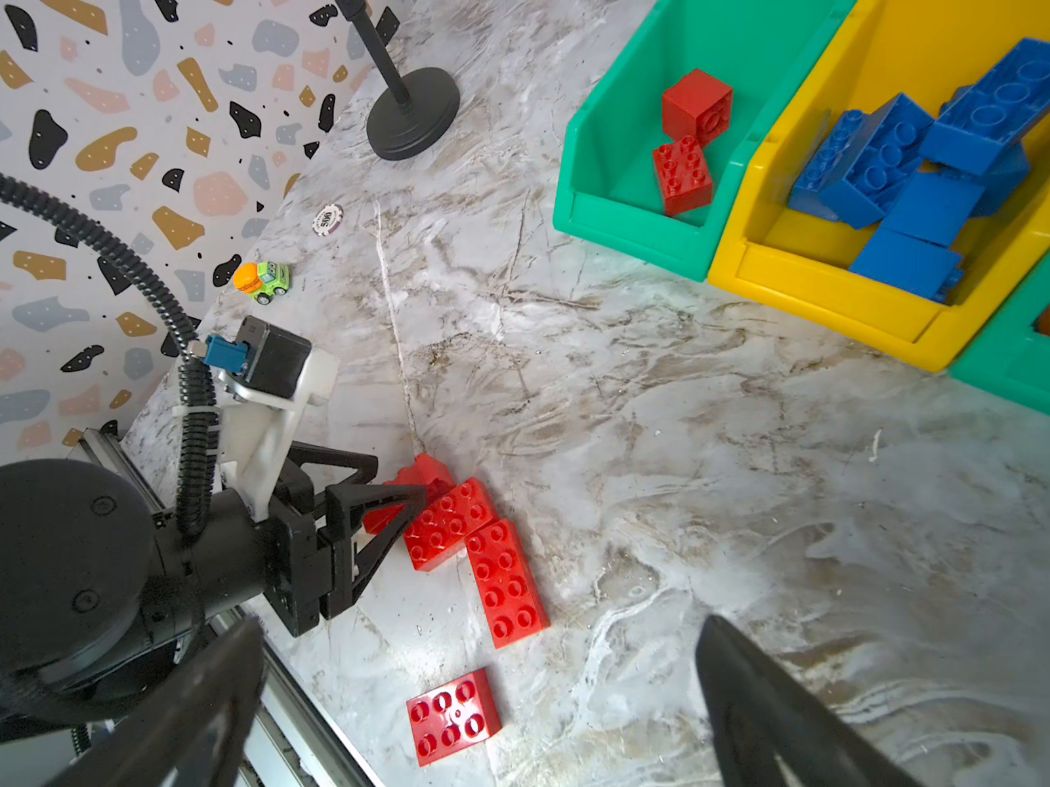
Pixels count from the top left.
If this photo were cut into a left photo and a right photo, which one, left or right, would the round chip at x=328, y=219 mostly fit into? -> left
Going by the picture, should the toy car be shifted right or left to make it less off-centre? -> right
Using clock directions with 12 straight ahead, is the round chip at x=328, y=219 nearer 3 o'clock or 9 o'clock for someone in front of the camera facing it? -> 3 o'clock
